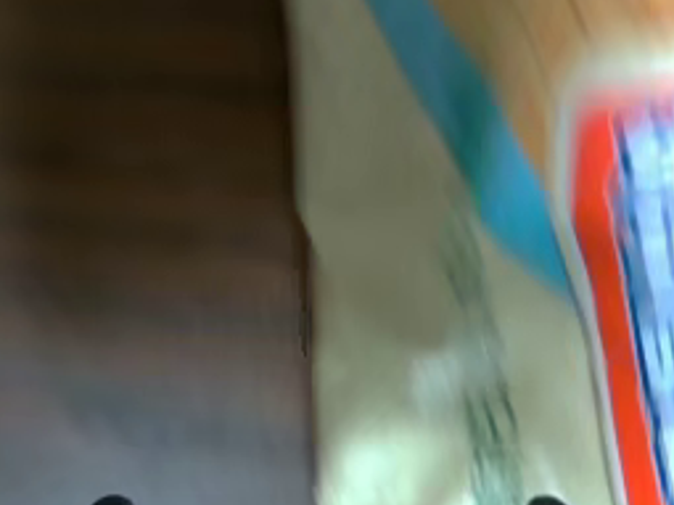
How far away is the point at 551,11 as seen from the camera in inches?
4.64

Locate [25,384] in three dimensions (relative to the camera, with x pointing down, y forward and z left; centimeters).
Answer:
(2.2, 14.0, 5.1)

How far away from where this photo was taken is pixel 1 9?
5.25 inches

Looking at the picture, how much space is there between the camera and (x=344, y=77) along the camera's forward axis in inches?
4.90

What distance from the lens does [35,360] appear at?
140mm

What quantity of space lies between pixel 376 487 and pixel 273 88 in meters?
0.067

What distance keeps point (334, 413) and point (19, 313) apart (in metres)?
0.054

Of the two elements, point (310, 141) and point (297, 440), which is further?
point (297, 440)

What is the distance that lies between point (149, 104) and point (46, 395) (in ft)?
0.167

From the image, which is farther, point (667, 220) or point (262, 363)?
point (262, 363)

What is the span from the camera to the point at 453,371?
0.126 metres

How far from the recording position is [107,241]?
0.141 meters

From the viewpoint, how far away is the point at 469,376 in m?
0.126

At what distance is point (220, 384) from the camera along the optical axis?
0.485ft

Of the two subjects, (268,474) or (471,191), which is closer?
(471,191)

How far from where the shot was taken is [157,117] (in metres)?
0.141

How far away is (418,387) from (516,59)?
0.049 m

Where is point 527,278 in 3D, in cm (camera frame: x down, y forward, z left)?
(0.4, 12.4, -2.7)

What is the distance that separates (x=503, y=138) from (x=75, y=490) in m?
0.091

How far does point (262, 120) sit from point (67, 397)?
5.7 cm

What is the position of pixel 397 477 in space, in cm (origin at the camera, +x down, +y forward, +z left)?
(3.4, 13.1, -0.9)
